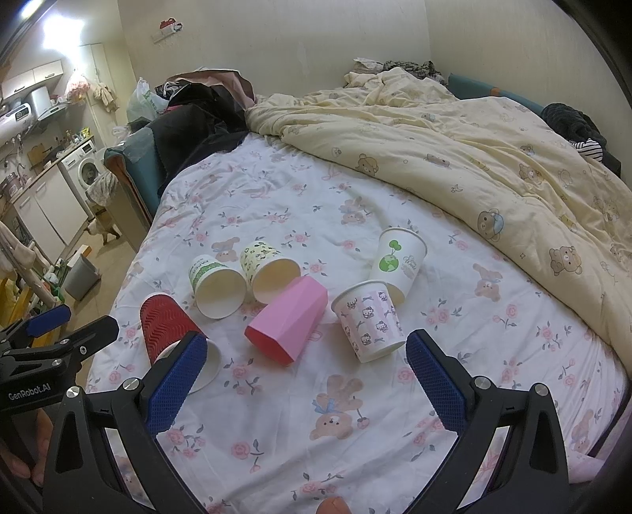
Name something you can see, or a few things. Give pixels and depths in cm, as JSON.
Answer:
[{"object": "small pink-and-white cat-print paper cup", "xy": [369, 324], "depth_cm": 22.8}, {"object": "cream bear-print duvet", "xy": [494, 158], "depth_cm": 41.7}, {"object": "green globe logo", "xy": [388, 263], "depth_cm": 27.9}]

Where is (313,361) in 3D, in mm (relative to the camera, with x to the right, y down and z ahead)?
(8, 112, 261)

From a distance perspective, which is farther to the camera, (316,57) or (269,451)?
(316,57)

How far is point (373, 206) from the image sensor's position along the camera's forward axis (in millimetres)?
430

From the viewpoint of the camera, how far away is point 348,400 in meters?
0.22

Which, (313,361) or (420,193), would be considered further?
(420,193)

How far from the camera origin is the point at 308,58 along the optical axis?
1155 millimetres

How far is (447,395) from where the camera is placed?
6.7cm

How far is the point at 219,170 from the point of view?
2.051 ft

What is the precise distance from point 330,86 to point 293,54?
1.114 ft

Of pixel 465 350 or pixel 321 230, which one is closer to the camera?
pixel 465 350

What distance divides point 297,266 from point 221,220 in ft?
0.78

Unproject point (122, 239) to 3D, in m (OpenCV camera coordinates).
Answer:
(-1.340, -0.176, 1.397)

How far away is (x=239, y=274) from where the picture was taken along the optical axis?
1.004 feet

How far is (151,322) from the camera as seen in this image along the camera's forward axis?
0.780ft

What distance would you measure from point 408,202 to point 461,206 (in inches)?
4.19

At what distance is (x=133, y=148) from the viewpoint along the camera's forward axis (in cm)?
45.1

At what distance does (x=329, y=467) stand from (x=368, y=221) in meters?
0.38
